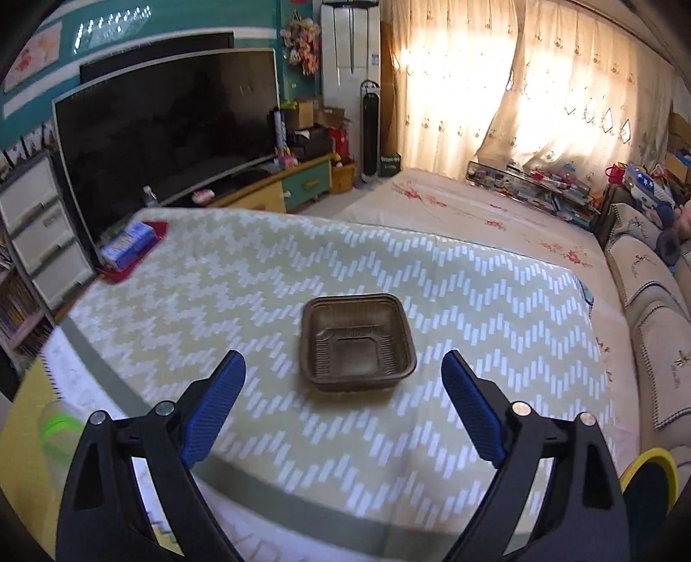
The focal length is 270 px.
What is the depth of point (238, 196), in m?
1.350
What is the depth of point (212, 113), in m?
1.223
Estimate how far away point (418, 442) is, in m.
0.136
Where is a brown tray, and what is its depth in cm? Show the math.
Position in the image: (356, 342)
Endpoints: (300, 346), (412, 339)
Span in the image = sqrt((412 - 300)^2 + (346 - 339)^2) = 112 px
Real span ≈ 7.1 cm
Distance = focal length * real span / span in the image = 270 * 7.1 / 112 = 17.1 cm
